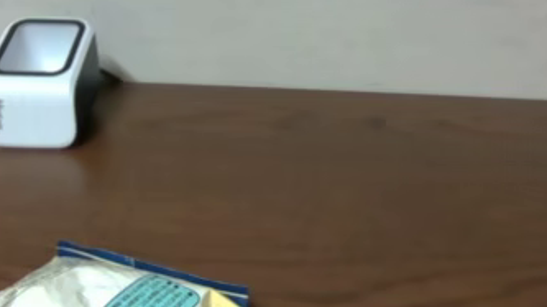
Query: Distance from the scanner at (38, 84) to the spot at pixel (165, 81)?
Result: 7 inches
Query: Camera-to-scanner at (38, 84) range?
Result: 18 inches
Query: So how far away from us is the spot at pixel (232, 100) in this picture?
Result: 23 inches
